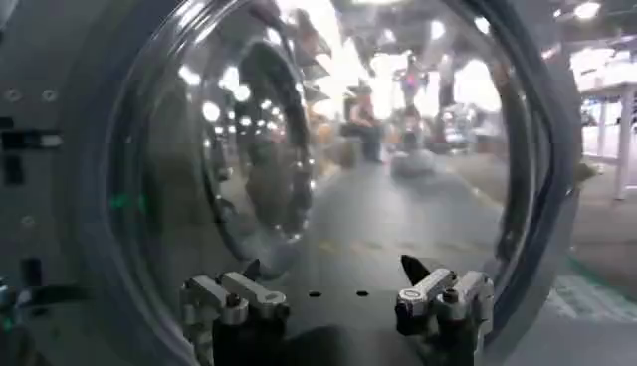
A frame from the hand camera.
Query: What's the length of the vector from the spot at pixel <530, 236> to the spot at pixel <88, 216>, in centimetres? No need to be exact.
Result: 41
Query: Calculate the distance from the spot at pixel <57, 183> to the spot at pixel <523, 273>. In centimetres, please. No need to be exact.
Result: 43
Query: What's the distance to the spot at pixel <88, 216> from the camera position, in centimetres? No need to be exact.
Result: 23
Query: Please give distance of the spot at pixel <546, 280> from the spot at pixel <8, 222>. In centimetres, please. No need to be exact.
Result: 47
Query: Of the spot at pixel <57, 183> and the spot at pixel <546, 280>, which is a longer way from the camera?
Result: spot at pixel <546, 280>
